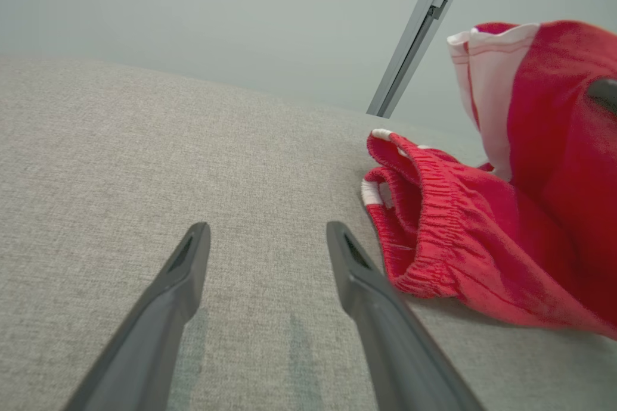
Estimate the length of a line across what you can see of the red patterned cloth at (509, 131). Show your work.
Actual size ≈ 16.9 cm
Endpoints: (509, 24), (509, 322)
Apparent size = 322 - 24 = 298 px
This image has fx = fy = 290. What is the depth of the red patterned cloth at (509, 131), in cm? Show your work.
Depth = focal length × actual size / apparent size = 290 × 16.9 / 298 = 16.4 cm
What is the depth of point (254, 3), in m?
0.528
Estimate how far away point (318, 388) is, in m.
0.128
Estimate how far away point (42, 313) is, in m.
0.124
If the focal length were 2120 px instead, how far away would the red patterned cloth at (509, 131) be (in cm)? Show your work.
Depth = focal length × actual size / apparent size = 2120 × 16.9 / 298 = 120.2 cm
